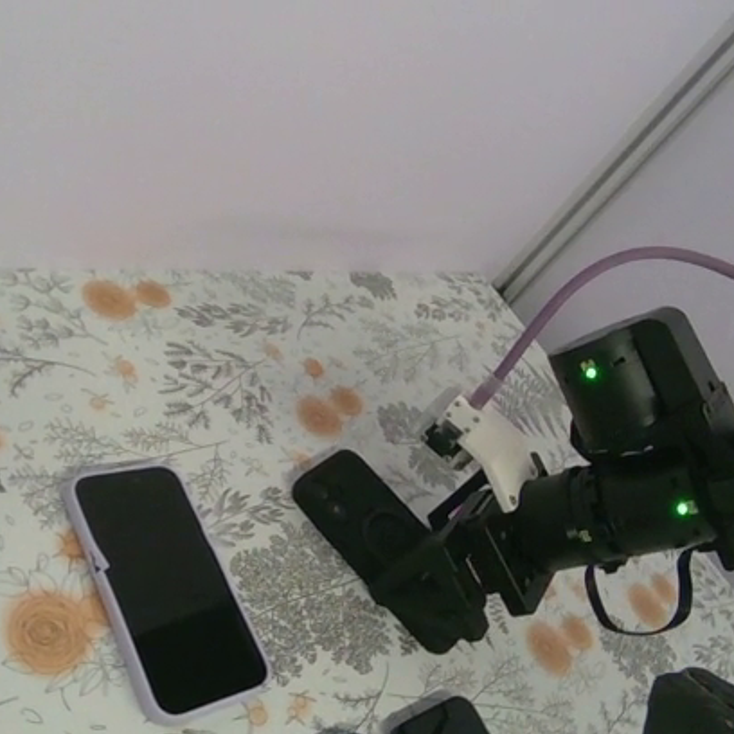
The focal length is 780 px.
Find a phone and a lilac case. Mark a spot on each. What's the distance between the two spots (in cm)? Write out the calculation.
Phone: pixel (187, 639), depth ~ 41.7 cm
Lilac case: pixel (155, 711), depth ~ 38.8 cm
Offset across the image ~ 3.1 cm
Depth offset = 41.7 - 38.8 = 2.9 cm
Straight-line distance = sqrt(offset across the image**2 + depth offset**2) = sqrt(3.1**2 + 2.9**2) = 4.2 cm
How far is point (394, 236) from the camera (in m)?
0.754
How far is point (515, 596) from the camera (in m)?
0.456
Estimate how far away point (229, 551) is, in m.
0.483
